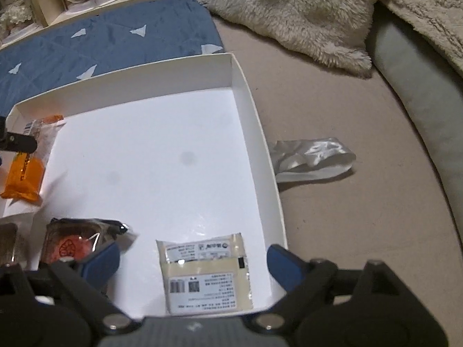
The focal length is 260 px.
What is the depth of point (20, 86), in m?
0.394
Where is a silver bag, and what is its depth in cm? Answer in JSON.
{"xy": [313, 160], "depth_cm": 26.6}
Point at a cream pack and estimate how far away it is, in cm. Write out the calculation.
Pixel: (208, 275)
Edge pixels: (163, 280), (248, 271)
Span in the image = sqrt((248 - 163)^2 + (280 - 271)^2) = 85 px
Real span: about 7.1 cm
Distance = focal length * real span / span in the image = 260 * 7.1 / 85 = 21.7 cm
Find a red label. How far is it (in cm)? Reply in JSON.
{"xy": [76, 240], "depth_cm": 20.4}
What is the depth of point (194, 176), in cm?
26.0
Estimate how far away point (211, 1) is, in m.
0.410
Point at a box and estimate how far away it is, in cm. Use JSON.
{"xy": [247, 98], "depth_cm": 24.7}
